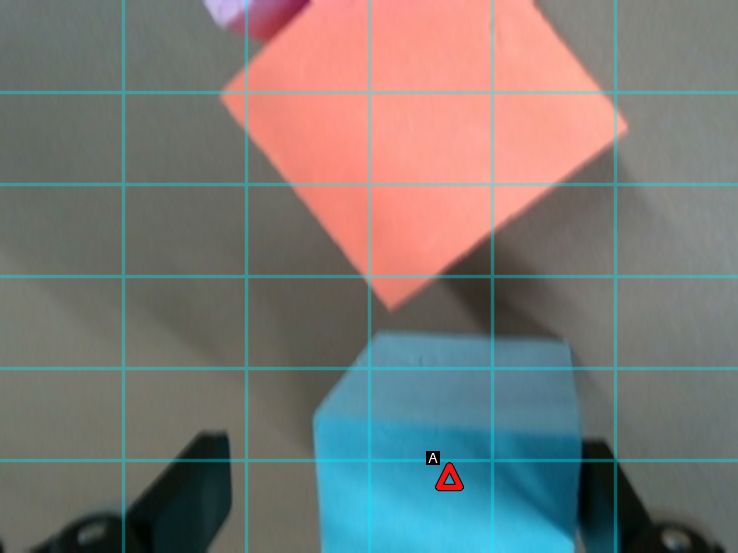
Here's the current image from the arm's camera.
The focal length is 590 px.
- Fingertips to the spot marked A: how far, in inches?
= 1.4
